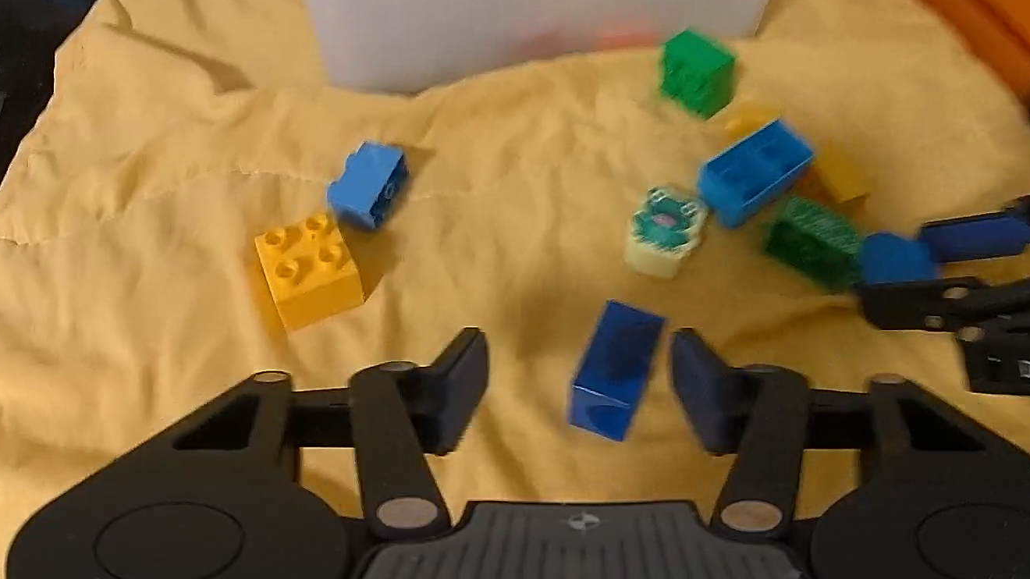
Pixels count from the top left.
Operator: If the arm picks up objects in order from the right of the image to the left, which does it grab first, the dark blue block near x=617, y=377 or the yellow four-stud brick near x=308, y=268?
Robot: the dark blue block
Operator: Suppose the bright green brick near x=695, y=69 is rotated so it points at the yellow four-stud brick near x=308, y=268. Does it then point left or right in the camera's view?
Robot: left
Operator: Which of the dark blue block near x=617, y=377 or the light blue block near x=367, y=182 would a right-to-left scan of the image pass over first?
Robot: the dark blue block
